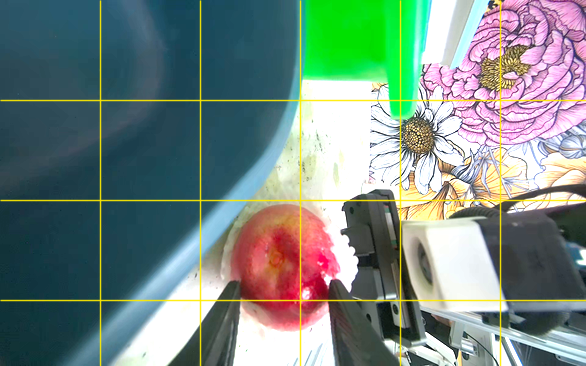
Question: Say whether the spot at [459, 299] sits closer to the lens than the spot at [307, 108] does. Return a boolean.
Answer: True

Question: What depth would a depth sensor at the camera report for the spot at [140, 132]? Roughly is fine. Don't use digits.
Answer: Seven centimetres.

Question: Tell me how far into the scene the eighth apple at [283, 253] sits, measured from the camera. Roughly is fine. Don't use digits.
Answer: Ten centimetres.

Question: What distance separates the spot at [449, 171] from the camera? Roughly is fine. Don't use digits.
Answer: Sixty centimetres.

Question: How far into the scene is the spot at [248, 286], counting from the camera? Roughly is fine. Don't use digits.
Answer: Ten centimetres.

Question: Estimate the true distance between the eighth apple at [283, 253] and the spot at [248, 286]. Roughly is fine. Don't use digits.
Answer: Two centimetres.

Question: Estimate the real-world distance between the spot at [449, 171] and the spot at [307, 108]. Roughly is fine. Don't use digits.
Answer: Fifty-nine centimetres.

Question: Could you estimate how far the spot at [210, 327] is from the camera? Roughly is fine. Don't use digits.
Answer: Seven centimetres.

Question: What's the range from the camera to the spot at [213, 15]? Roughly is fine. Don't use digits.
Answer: Seven centimetres.

